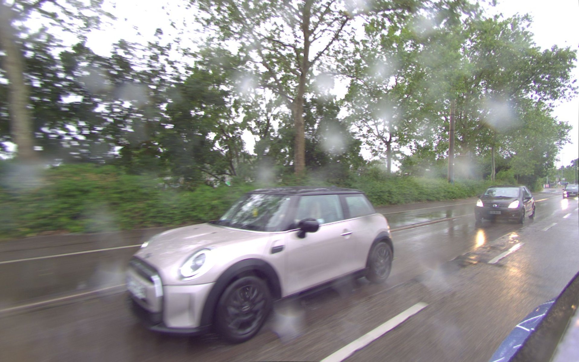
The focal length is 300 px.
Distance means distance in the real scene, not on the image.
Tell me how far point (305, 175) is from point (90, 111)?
855cm

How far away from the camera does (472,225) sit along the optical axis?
10125 millimetres

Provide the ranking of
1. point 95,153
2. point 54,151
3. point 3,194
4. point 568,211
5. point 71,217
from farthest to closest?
point 568,211 → point 95,153 → point 54,151 → point 71,217 → point 3,194

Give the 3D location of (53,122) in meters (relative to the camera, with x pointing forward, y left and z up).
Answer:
(10.04, 7.77, 1.76)

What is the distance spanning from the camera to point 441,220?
39.7 ft

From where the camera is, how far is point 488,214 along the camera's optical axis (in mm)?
11697

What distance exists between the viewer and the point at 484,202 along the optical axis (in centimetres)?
1206

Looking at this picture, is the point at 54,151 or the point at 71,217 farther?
the point at 54,151

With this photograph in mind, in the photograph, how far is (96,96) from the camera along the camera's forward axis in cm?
1049

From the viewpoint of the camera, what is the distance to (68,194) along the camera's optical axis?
24.7 ft

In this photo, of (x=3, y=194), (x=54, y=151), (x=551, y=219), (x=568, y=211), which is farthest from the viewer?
(x=568, y=211)

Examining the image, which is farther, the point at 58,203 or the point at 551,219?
the point at 551,219

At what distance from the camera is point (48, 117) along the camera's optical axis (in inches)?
390

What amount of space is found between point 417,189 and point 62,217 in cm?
1861

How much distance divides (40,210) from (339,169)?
12.1 metres

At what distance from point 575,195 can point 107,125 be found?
4352 centimetres

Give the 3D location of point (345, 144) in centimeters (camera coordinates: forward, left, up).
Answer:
(1501, -300, 162)

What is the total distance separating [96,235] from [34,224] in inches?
49.3

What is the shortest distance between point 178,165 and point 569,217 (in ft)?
54.9

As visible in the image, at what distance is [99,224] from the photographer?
7671mm

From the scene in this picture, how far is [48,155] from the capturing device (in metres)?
9.73

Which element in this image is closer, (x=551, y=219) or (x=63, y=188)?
(x=63, y=188)

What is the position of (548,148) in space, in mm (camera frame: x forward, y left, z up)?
(46377, -40651, 4277)
